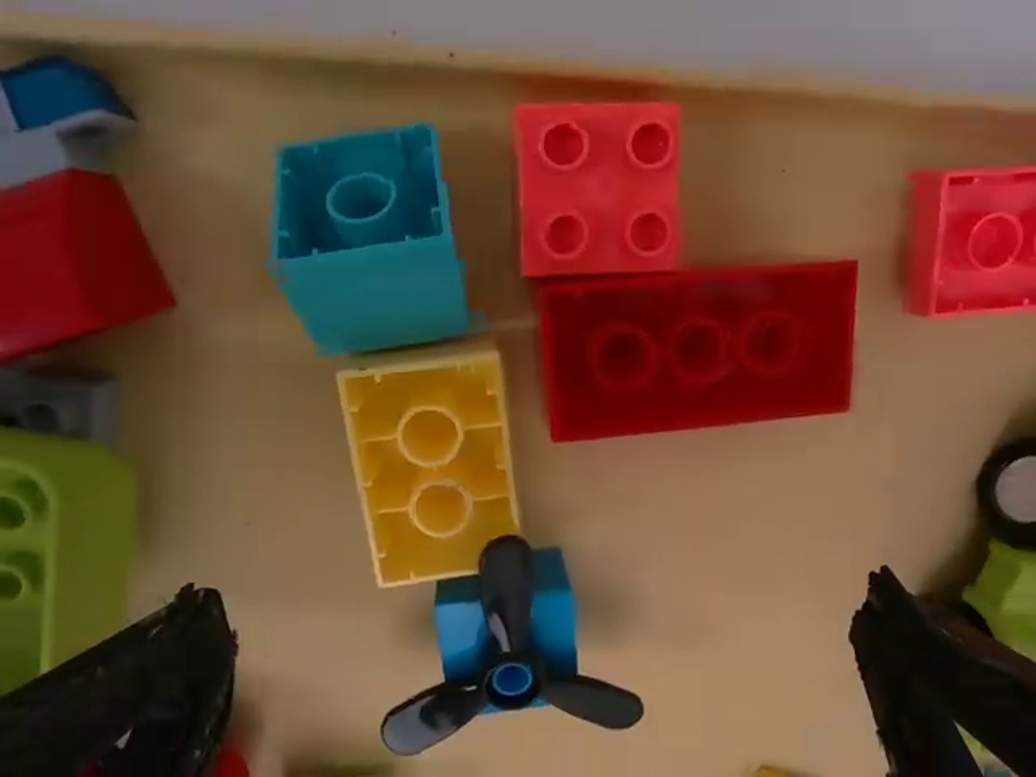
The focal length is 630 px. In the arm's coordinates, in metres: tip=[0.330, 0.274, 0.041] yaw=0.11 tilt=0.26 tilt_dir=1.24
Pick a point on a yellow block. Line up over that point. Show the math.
Yellow block: pixel (426, 411)
Where the gripper would land: (511, 504)
Gap right in the image ≈ -0.018 m
Gap up in the image ≈ 0.022 m
Image right, in the arm's axes = (cos(yaw), sin(yaw)) = (cos(0.11), sin(0.11)) = (0.994, 0.110)
Image up, in the arm's axes = (-sin(yaw), cos(yaw)) = (-0.110, 0.994)
Move = gap right × image right + gap up × image up = -0.018 × (0.994, 0.110) + 0.022 × (-0.110, 0.994) = (-0.020, 0.020) m
Target = tip + move = (0.330, 0.274) + (-0.020, 0.020) = (0.310, 0.294) m
Length of the move = √((-0.020)² + 0.020²) = 0.028 m
Lined up before moving (within 0.02 m)? 0.028 ≥ 0.02, so no
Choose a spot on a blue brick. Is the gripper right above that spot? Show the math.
Blue brick: pixel (368, 271)
Where the gripper would land: (511, 504)
Gap right in the image ≈ -0.027 m
Gap up in the image ≈ 0.051 m
Image right, in the arm's axes = (cos(yaw), sin(yaw)) = (cos(0.11), sin(0.11)) = (0.994, 0.110)
Image up, in the arm's axes = (-sin(yaw), cos(yaw)) = (-0.110, 0.994)
Move = gap right × image right + gap up × image up = -0.027 × (0.994, 0.110) + 0.051 × (-0.110, 0.994) = (-0.032, 0.048) m
Target = tip + move = (0.330, 0.274) + (-0.032, 0.048) = (0.298, 0.322) m
Length of the move = √((-0.032)² + 0.048²) = 0.058 m
Lined up (within 0.02 m)? 0.058 ≥ 0.02, so no
